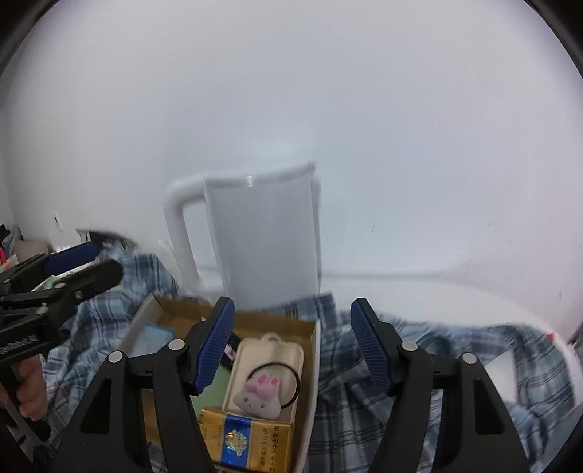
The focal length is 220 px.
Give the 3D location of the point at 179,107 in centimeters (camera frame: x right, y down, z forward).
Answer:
(-18.9, -23.1, 29.5)

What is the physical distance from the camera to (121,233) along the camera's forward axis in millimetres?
439

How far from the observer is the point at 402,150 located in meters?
0.278

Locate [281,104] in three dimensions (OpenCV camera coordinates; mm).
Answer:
(-13, -199, 278)

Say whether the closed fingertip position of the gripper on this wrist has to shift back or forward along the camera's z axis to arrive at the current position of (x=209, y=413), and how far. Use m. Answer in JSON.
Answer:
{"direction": "forward", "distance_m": 0.021}

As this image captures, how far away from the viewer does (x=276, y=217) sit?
240 millimetres

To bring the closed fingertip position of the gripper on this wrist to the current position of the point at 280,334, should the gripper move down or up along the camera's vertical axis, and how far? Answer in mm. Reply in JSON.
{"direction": "down", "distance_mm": 75}

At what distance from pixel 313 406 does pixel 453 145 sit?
0.382 m

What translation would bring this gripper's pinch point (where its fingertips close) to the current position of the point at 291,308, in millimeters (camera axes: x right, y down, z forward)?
(0, 48, 152)

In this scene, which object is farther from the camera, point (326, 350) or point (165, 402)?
point (326, 350)

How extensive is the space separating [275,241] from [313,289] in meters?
0.104

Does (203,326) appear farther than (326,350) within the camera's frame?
No

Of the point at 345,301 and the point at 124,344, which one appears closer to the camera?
the point at 124,344

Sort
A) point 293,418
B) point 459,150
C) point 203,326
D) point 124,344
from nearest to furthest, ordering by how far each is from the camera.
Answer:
1. point 203,326
2. point 293,418
3. point 124,344
4. point 459,150

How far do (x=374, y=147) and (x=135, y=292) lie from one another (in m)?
0.433

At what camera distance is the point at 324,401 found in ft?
0.634

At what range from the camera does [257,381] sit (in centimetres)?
18.3

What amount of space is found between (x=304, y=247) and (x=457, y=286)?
31.7cm

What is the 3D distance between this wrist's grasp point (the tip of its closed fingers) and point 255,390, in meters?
0.113

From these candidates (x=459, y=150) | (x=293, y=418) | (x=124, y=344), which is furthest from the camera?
(x=459, y=150)

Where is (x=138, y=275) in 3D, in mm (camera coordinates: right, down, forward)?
(-269, 57, 328)

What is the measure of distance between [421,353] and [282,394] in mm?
167

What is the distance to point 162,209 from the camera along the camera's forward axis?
1.316 ft

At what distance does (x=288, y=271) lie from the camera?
0.904 feet

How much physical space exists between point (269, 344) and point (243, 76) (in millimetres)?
364

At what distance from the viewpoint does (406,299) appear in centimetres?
33.2

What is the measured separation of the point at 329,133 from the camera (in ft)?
0.945
